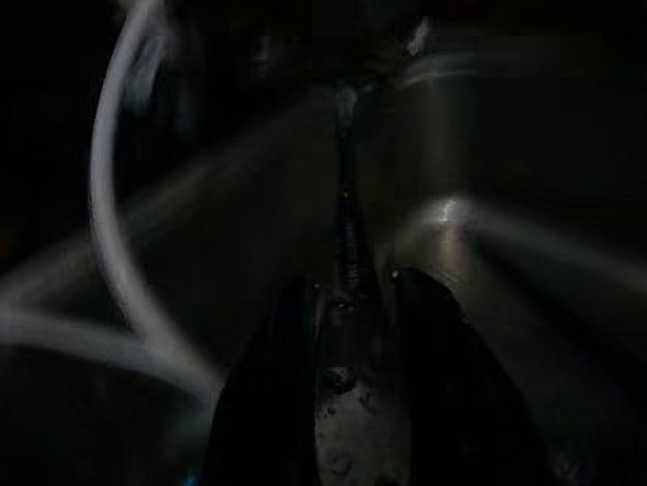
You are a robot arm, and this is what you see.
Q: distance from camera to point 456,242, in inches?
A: Around 23.7 in.
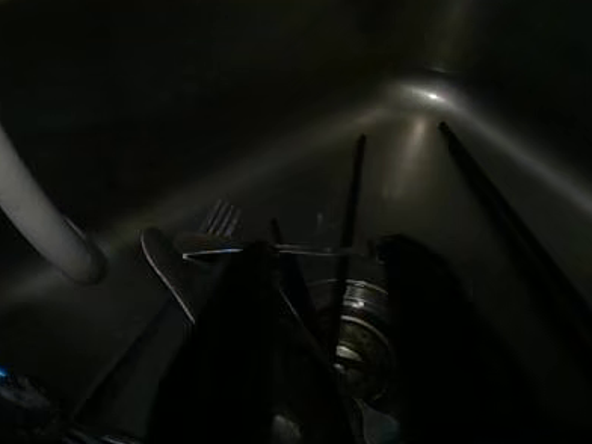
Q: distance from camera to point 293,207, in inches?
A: Around 18.5 in.
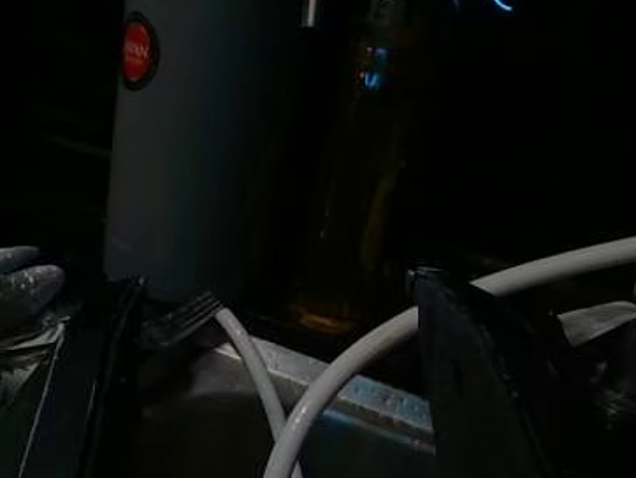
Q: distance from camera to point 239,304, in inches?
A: Around 19.7 in.
